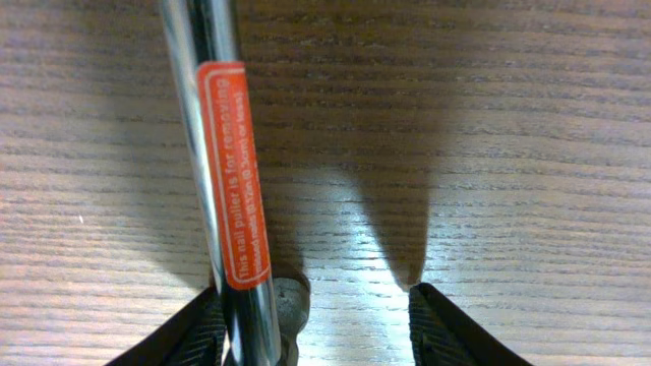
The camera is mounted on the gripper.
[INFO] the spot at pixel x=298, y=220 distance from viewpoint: 8.6 cm
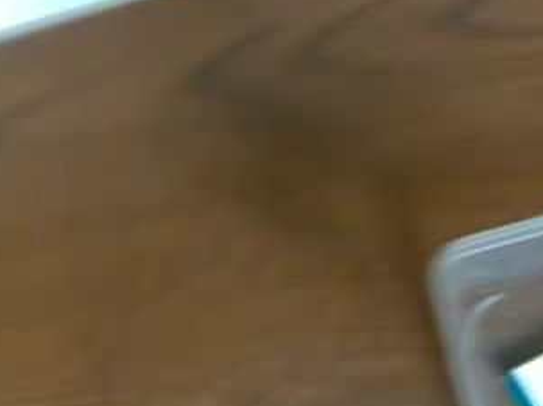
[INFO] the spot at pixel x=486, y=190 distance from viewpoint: 39.8 cm
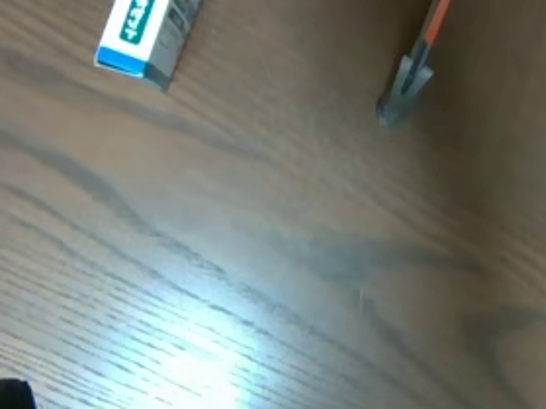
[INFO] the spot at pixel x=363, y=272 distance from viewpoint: 36.2 cm
